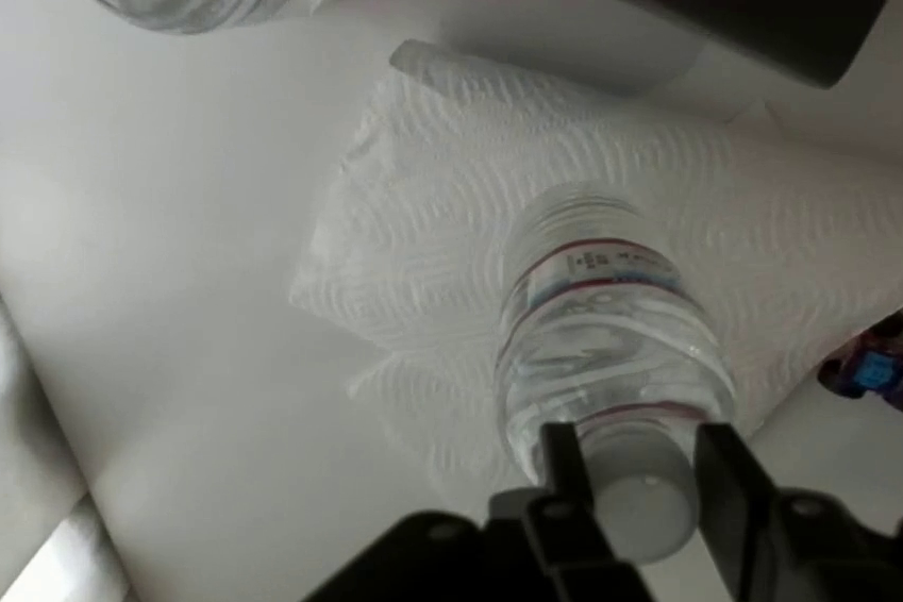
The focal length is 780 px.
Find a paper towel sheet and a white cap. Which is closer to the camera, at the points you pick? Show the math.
Paper towel sheet: pixel (816, 235), depth: about 38.8 cm
White cap: pixel (641, 477), depth: about 15.9 cm
Comparison: 15.9 < 38.8
Closer to the camera: white cap
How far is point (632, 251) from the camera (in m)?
0.217
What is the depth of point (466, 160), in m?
0.391
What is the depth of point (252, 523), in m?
0.519
